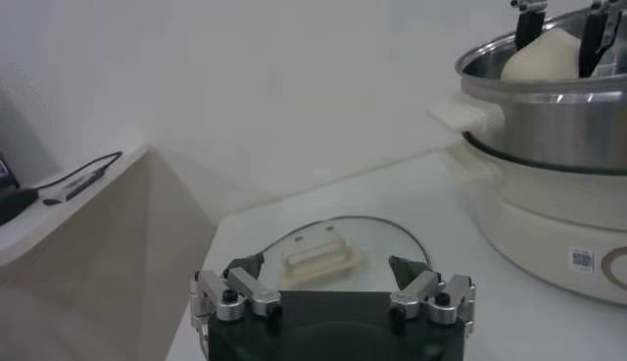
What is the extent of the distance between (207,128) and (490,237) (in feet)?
1.70

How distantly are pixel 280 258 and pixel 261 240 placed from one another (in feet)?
0.28

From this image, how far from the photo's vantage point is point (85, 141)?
25.16 inches

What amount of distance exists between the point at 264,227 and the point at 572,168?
1.591ft

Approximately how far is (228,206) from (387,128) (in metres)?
0.38

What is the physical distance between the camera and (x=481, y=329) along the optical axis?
0.32m

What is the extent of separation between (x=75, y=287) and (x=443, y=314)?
3.104 ft

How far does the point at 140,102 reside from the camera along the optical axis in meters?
0.61

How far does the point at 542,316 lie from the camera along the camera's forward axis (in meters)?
0.31

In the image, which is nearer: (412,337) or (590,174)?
(412,337)

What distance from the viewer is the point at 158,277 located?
78.7 cm

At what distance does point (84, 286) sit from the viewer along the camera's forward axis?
0.79 metres

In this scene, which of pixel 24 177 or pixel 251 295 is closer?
pixel 251 295

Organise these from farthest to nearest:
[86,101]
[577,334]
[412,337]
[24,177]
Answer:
[24,177] > [86,101] > [577,334] > [412,337]

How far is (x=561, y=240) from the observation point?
295 millimetres

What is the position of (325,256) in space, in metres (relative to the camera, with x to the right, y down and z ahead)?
(0.014, 0.098, 0.424)

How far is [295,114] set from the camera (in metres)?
0.62

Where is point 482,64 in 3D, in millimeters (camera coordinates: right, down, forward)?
(200, -140, 382)

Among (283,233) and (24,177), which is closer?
(283,233)

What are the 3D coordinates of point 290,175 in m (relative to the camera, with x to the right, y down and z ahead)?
(-0.052, -0.014, 0.677)

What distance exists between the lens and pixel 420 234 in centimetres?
46.4

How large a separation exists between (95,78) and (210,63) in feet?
0.71

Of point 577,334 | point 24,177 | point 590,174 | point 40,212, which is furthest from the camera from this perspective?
point 24,177
